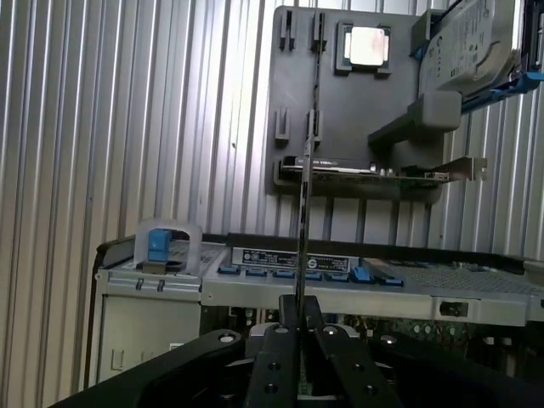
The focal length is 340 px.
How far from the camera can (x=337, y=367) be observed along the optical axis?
0.084 m

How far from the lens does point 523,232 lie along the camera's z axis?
0.400 metres

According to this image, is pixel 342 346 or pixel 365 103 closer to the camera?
pixel 342 346

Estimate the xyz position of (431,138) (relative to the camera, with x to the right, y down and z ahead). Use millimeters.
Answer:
(187, -81, 389)

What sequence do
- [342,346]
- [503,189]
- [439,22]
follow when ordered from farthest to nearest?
[503,189], [439,22], [342,346]

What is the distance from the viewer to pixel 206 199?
0.384 m

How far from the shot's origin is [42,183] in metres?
0.377

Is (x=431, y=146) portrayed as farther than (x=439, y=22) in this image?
Yes

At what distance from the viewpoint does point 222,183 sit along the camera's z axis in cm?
38.5

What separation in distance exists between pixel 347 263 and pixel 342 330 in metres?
0.271

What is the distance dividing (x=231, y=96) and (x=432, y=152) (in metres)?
0.243

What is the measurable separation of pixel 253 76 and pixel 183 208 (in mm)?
173

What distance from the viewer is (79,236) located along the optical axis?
0.377 m

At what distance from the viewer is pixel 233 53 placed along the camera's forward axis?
0.386 m

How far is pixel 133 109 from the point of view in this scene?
0.381 meters

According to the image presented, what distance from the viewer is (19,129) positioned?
0.378 metres

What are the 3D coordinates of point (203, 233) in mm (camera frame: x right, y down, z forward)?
(-78, 29, 385)

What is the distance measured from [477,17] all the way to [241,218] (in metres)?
0.294

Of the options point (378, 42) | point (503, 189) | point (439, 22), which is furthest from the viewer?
point (503, 189)

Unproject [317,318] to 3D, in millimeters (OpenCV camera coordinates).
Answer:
(17, 41, 125)

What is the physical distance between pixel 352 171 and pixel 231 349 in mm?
245

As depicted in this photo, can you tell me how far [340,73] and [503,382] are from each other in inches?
14.17

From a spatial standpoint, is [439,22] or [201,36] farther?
[201,36]
